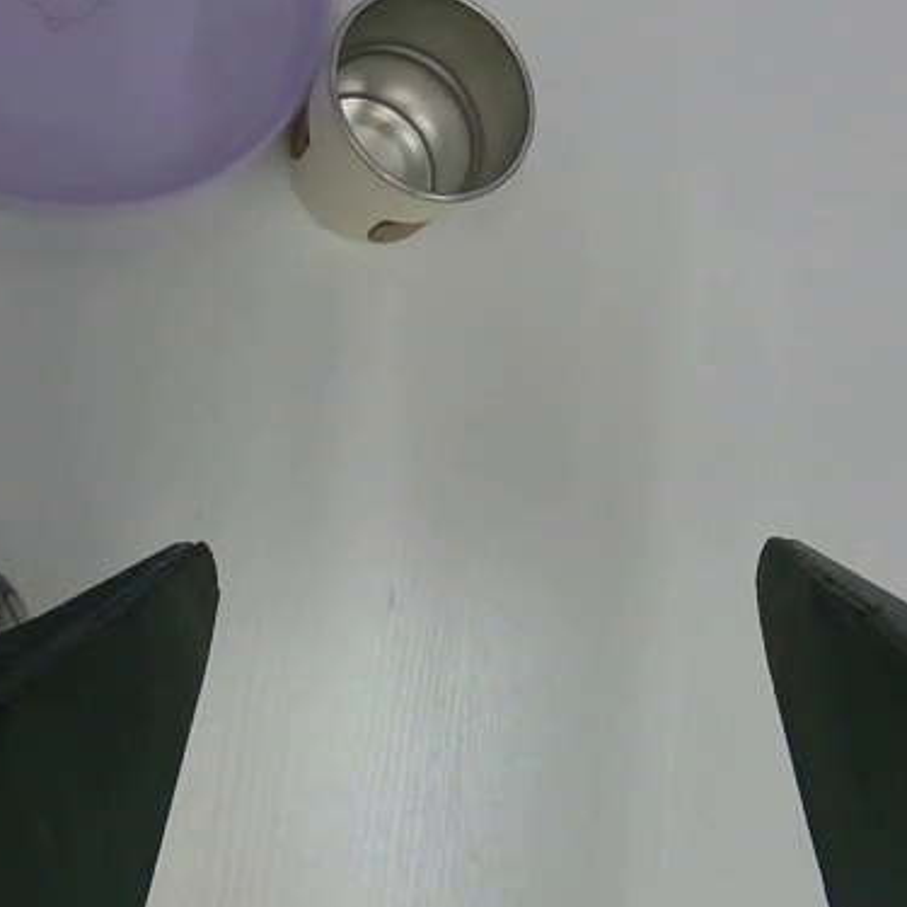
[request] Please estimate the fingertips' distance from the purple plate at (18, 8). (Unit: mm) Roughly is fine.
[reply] 320 mm.
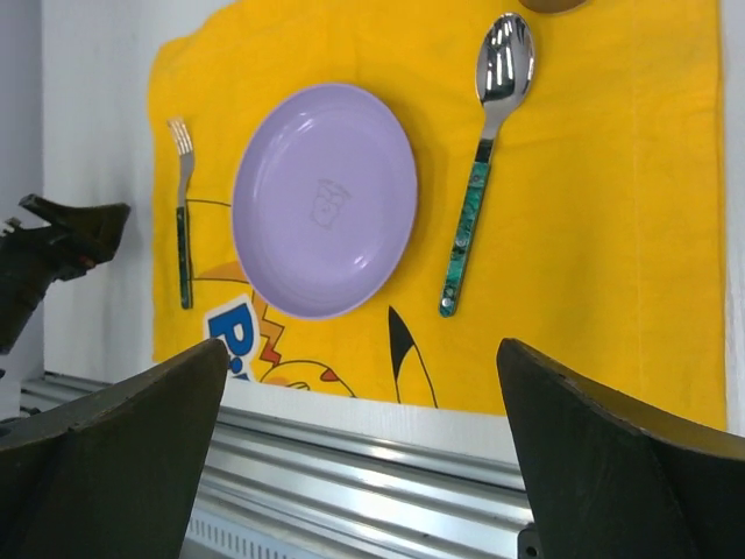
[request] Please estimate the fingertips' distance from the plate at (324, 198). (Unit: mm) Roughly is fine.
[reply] 277 mm.
